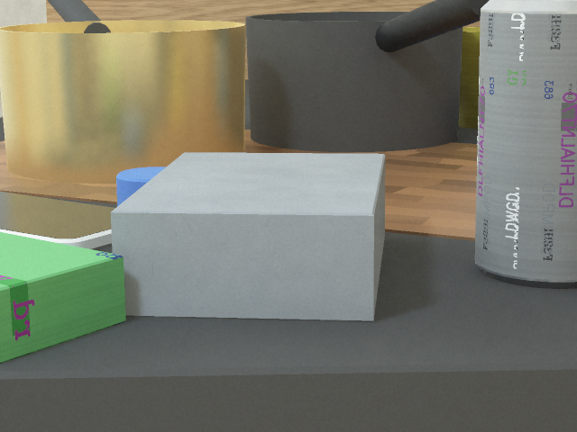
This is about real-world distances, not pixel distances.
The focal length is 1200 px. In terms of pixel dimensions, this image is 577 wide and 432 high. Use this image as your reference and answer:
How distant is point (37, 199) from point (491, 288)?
285 millimetres

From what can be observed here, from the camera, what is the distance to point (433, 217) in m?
0.656

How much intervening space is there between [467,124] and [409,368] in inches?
24.19

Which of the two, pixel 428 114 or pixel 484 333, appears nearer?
pixel 484 333

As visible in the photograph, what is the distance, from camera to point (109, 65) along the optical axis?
749 millimetres

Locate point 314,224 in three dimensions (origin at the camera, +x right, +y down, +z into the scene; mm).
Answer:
(10, 3, 466)

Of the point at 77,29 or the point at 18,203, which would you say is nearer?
the point at 18,203

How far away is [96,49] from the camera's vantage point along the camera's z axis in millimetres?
747

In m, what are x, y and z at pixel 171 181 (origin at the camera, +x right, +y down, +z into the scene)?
(-0.052, -0.015, 0.535)

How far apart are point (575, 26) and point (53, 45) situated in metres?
0.374

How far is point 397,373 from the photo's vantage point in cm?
42.0

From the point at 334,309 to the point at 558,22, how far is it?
5.87 inches

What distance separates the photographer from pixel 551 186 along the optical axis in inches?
19.86

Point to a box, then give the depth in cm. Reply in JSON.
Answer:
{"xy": [255, 238], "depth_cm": 46.9}

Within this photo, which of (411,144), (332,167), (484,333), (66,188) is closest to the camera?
(484,333)

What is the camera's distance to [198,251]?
18.62 inches

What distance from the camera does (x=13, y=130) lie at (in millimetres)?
795

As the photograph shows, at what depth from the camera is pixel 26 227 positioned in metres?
0.611
